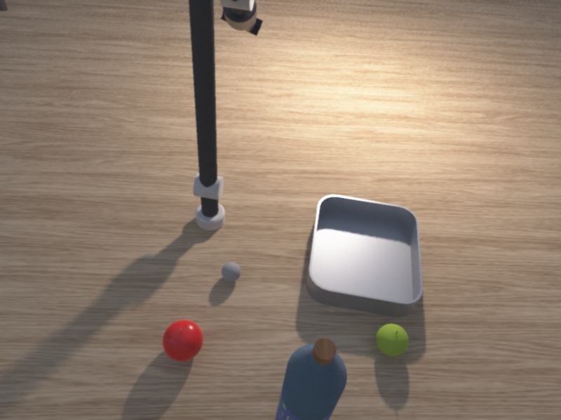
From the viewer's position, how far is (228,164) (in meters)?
1.264

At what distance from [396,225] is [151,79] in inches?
36.79

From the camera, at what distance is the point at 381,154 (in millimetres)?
1346

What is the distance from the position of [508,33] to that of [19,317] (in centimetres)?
207.2

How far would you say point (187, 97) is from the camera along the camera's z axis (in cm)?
145.7

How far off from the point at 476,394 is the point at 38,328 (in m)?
0.874

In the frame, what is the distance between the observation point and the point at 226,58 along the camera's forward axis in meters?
1.634

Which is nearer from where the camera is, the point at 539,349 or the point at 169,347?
the point at 169,347

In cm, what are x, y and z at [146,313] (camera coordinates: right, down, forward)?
(-27.8, 21.6, 94.4)

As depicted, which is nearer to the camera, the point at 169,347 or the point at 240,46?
the point at 169,347

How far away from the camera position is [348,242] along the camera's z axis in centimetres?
110.9

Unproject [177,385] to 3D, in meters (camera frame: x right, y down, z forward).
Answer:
(-0.193, 0.330, 0.851)

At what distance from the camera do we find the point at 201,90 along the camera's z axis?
83.3cm

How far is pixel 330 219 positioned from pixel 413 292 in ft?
0.888

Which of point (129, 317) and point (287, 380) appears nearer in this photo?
point (287, 380)

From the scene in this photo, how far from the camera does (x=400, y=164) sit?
4.335 ft

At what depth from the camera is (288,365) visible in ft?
2.131
